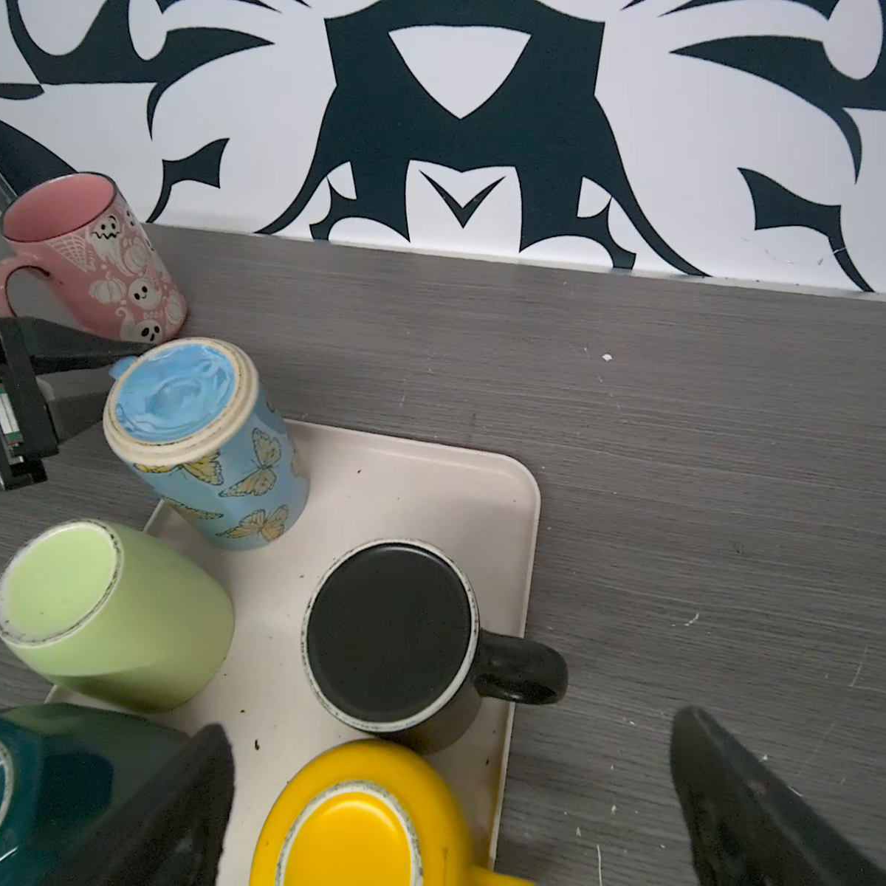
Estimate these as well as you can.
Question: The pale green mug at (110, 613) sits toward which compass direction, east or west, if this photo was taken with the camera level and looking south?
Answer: east

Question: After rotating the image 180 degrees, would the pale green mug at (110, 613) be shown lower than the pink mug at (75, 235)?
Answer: no

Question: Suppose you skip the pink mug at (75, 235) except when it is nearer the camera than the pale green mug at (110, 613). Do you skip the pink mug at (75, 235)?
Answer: yes

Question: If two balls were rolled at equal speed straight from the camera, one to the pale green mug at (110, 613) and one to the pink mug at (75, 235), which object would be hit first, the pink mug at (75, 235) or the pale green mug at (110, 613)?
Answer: the pale green mug

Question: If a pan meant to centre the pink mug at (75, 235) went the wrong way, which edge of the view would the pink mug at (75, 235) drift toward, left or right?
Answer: left

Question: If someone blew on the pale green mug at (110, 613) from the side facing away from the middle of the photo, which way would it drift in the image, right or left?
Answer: right

